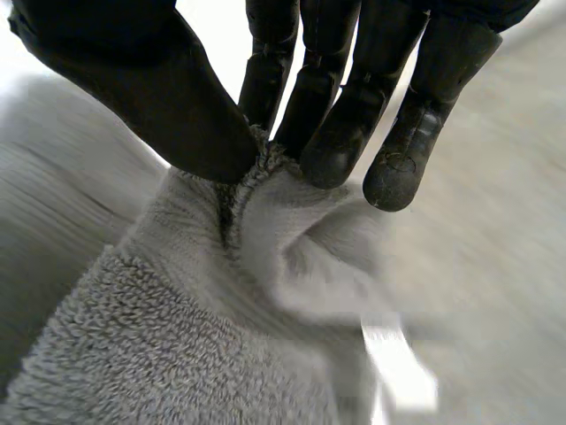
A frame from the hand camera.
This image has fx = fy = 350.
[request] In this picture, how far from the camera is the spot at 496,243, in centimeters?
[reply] 56.6 cm
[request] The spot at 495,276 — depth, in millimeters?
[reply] 545 mm
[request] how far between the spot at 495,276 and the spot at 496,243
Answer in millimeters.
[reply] 57 mm
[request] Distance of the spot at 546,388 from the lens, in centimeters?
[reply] 45.7 cm
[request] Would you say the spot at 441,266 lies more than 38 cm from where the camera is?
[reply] yes
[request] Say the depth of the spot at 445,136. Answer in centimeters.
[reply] 70.6 cm
